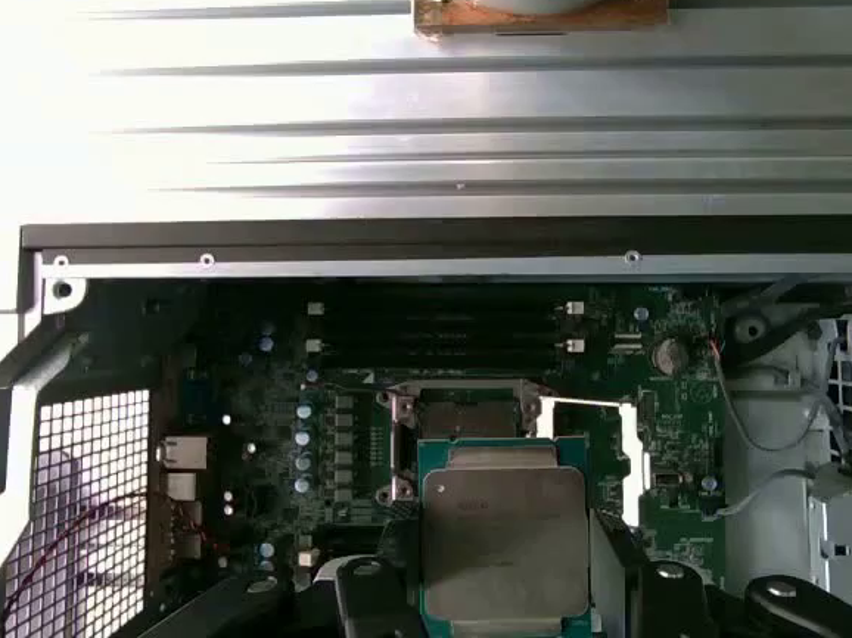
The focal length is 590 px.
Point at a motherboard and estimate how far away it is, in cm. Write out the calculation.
Pixel: (316, 386)
Endpoints: (179, 425), (722, 434)
Size in the image = sqrt((722 - 179)**2 + (434 - 425)**2) = 543 px
Actual size ~ 30.7 cm
Distance from the camera = focal length * actual size / size in the image = 590 * 30.7 / 543 = 33.4 cm
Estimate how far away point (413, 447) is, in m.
0.328
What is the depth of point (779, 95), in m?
0.362
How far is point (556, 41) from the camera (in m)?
0.367
